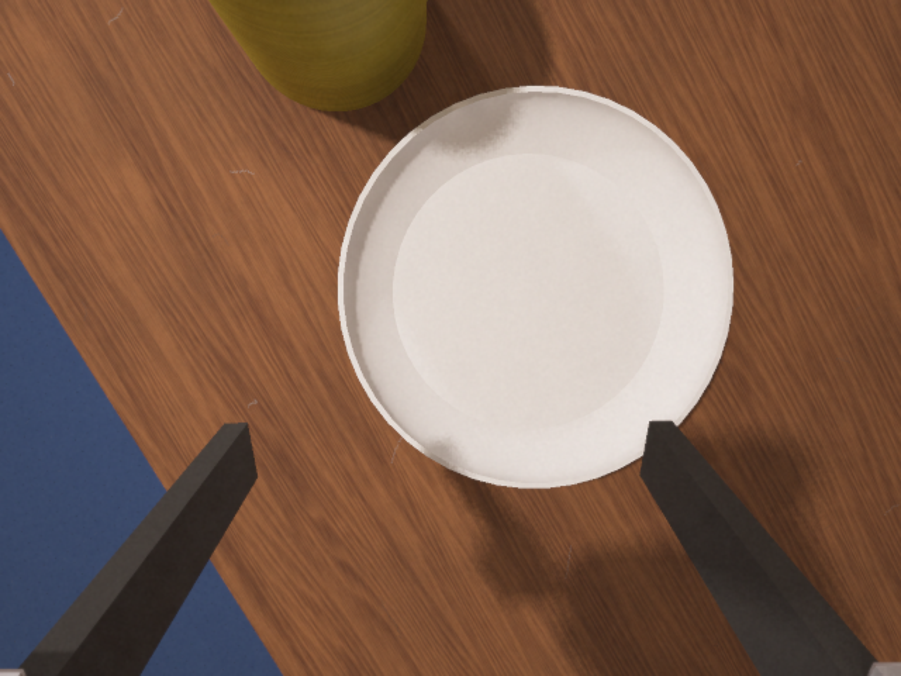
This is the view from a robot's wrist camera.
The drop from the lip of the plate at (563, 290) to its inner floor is 17 mm.
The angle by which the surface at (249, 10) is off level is 90°.
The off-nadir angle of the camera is 4°.
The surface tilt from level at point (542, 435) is 26°.
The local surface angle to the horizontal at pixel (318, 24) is 90°.
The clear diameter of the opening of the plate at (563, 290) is 161 mm.
